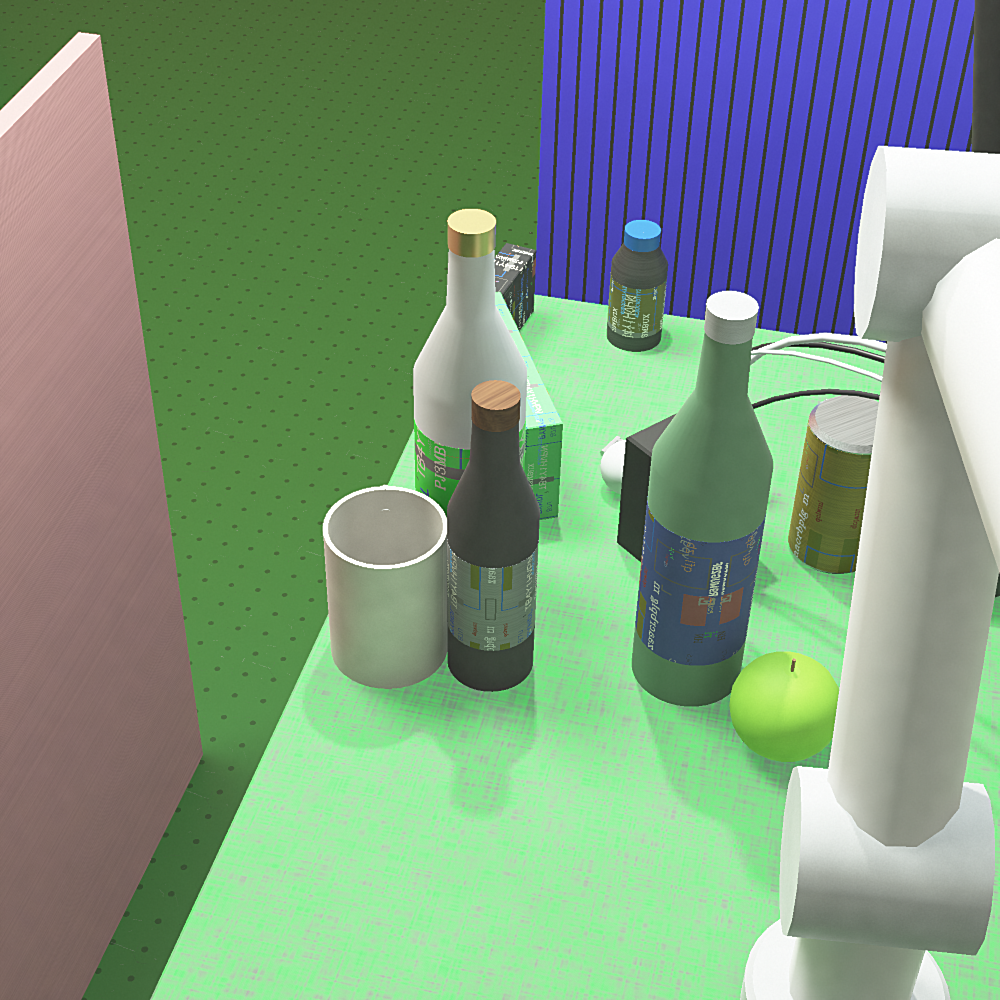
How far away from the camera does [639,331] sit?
57.11 inches

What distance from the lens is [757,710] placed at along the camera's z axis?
1079 millimetres

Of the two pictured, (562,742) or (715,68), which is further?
(715,68)

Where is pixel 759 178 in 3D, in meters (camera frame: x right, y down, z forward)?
(0.267, -0.330, 1.739)

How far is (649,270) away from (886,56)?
0.40 metres

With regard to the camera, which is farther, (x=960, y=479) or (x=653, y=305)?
(x=653, y=305)

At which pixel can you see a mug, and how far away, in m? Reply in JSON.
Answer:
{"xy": [388, 601], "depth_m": 1.104}

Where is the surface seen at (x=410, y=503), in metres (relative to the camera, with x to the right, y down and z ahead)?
(-0.061, 0.002, 1.149)

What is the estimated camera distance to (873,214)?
763 mm

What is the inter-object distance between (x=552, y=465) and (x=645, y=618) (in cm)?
18.1

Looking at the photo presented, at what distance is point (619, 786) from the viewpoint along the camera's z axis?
3.596 ft

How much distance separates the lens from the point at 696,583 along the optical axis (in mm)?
1076

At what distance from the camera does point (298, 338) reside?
277.8 centimetres

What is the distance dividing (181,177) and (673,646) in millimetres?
2280

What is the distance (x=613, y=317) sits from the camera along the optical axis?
1.45 m

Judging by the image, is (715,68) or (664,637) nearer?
(664,637)

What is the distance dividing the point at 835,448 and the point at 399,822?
0.40 metres

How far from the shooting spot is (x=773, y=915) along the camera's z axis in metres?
1.02
